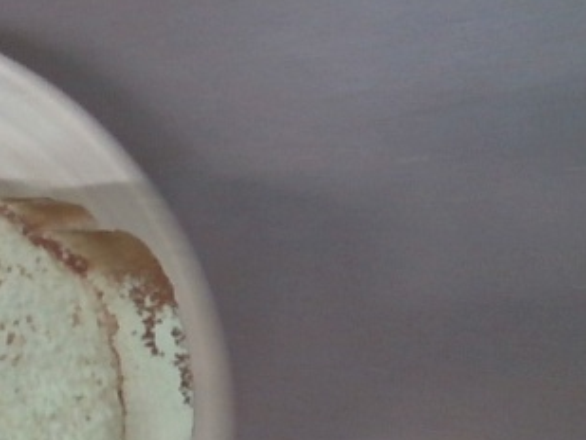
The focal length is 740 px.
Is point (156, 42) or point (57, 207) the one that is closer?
point (57, 207)

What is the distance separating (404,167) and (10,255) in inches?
7.06

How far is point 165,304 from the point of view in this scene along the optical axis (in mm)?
150

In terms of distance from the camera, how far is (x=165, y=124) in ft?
0.923

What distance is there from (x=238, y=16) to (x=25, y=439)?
0.180 metres

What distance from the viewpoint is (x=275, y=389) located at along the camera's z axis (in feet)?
1.003

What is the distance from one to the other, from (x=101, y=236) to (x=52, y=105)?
0.255ft

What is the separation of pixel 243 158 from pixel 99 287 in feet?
0.489

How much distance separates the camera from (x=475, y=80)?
0.990 feet

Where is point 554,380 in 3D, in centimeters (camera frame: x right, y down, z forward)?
(11.0, 6.8, 32.8)

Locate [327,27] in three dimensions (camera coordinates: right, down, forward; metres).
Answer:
(0.012, -0.073, 0.288)

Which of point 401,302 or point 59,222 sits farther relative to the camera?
point 401,302

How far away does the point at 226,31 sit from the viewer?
0.281 meters

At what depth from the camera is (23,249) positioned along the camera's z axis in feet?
0.522

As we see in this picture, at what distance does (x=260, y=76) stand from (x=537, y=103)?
0.364 feet

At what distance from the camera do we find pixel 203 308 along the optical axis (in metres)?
0.295

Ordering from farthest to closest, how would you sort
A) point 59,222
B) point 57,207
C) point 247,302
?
1. point 247,302
2. point 57,207
3. point 59,222

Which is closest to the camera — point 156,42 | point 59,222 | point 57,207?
point 59,222

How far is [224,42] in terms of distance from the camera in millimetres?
281

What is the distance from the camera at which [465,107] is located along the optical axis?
30.3cm

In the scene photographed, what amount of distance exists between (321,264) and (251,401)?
0.064 meters

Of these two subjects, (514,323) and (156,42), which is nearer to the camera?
(156,42)

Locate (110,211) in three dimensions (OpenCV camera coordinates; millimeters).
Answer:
(-62, -3, 245)
